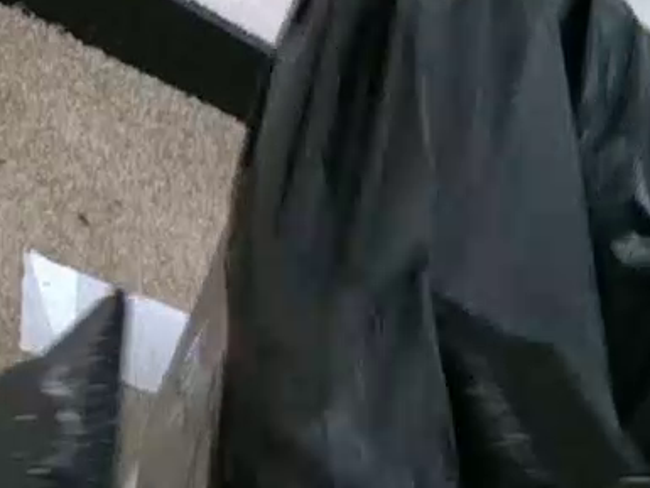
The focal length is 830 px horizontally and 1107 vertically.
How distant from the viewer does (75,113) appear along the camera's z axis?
0.517 meters

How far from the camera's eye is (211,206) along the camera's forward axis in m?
0.553

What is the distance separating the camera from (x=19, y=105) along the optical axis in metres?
0.490

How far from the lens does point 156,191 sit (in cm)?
52.7

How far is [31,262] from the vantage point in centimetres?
43.7

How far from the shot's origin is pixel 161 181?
1.759ft
